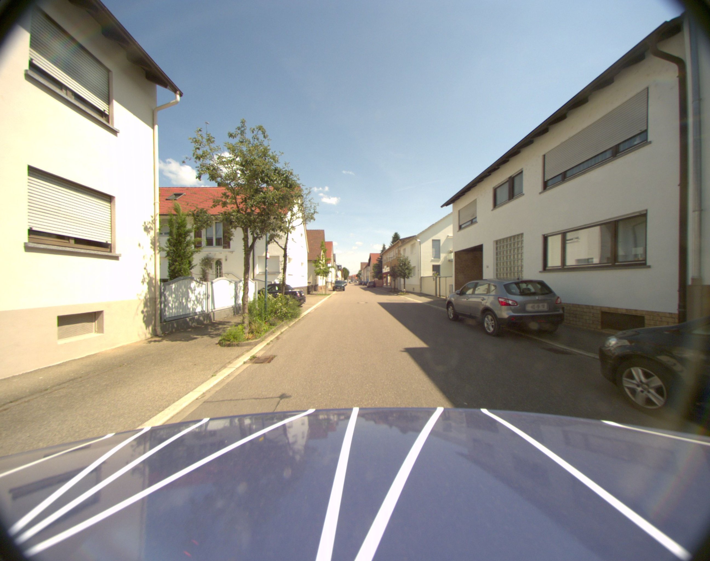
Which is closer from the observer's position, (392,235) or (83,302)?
(83,302)

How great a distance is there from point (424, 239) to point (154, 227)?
82.0 ft

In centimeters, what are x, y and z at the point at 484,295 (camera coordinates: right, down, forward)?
(401, 39, 779)

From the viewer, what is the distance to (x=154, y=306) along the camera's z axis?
6457 mm

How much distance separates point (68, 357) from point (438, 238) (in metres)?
28.0

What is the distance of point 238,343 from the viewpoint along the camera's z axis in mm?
6047

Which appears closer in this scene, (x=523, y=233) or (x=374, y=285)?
(x=523, y=233)

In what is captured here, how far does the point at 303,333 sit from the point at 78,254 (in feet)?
17.6

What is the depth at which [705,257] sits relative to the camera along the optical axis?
4466mm

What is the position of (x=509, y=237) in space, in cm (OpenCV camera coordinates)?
(649, -195, 1055)

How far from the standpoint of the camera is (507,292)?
21.5ft

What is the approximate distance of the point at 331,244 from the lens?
52198 millimetres

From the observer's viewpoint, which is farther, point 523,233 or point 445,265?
point 445,265

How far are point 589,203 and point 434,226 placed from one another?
21186 mm

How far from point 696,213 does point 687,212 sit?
0.98 ft

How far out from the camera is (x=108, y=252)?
5.34 meters

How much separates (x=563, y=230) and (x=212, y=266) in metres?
20.0

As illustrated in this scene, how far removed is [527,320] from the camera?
6.16 metres

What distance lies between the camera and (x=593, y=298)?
6.87 metres

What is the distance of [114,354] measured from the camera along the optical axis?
213 inches

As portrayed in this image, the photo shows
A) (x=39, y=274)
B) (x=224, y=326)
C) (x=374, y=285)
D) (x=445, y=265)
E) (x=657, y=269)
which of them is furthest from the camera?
(x=374, y=285)

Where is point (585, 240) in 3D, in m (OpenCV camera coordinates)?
(7.03, -1.31, 7.66)

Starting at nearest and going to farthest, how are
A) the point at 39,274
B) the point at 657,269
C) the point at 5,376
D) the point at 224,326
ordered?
the point at 5,376
the point at 39,274
the point at 657,269
the point at 224,326
